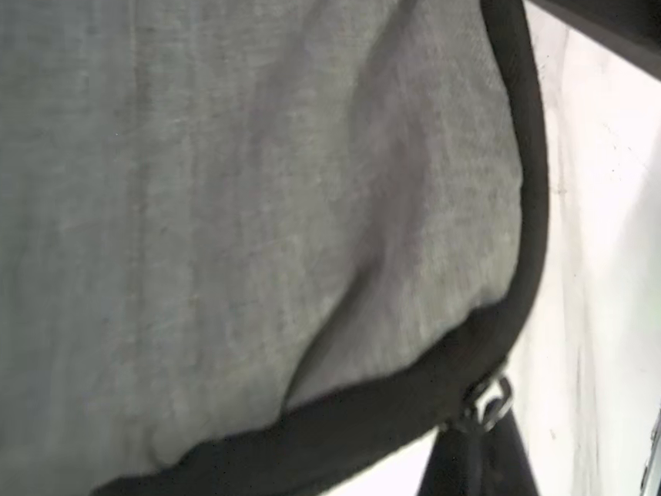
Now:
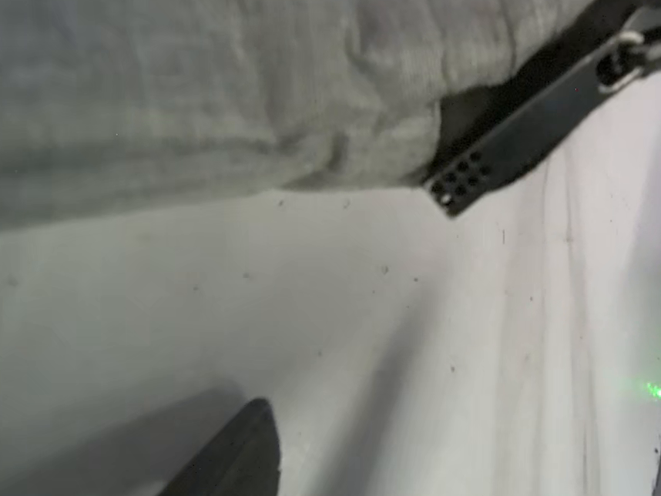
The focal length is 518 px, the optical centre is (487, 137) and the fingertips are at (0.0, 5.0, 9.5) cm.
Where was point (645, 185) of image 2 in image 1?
[659, 134]
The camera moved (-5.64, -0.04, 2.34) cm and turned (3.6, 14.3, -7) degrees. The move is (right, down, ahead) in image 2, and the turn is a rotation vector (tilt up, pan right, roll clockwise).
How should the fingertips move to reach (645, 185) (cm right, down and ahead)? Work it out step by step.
Same point in image 1: (659, 134)
Lens distortion: small
With the camera's turn undone = (659, 134) rotated by (-3.6, -14.3, 7) degrees = (522, 178)
Parallax in x = 522 − 645 = -123 px
Pixels from centre = 522 − 487 = 35 px
Depth = (focal length × move right − pixels from centre × move ahead) / parallax = (518 × (-5.64) − 35 × 2.34) / (-123) = (-2921.52 − 81.9) / (-123) = -3003.42 / (-123) = 24.4 cm
Right of the camera ≈ 7.5 cm
Down from the camera ≈ 2.1 cm
From the fingertips = (right, down, depth) − fingertips = (7.5, 2.1, 24.4) − (0.0, 5.0, 9.5) = (7.5, -2.9, 14.9) cm
Between the fingers? no
